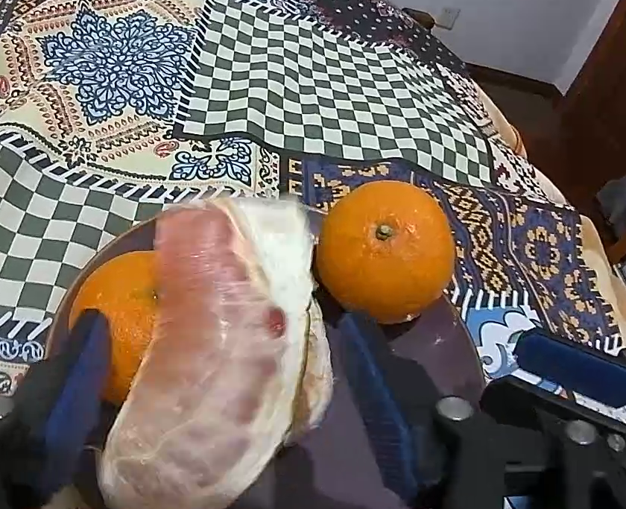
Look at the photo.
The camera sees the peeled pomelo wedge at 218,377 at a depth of 12.0 centimeters.
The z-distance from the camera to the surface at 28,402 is 7.2 centimeters.
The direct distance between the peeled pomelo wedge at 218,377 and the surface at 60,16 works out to 32.3 centimeters.
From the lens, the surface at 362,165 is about 32.1 centimeters away.
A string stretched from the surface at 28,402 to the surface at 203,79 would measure 30.7 centimeters.
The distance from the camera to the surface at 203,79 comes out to 32.9 centimeters.
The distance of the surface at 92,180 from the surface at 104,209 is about 2.6 centimeters.
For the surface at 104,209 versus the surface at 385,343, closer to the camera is the surface at 385,343.
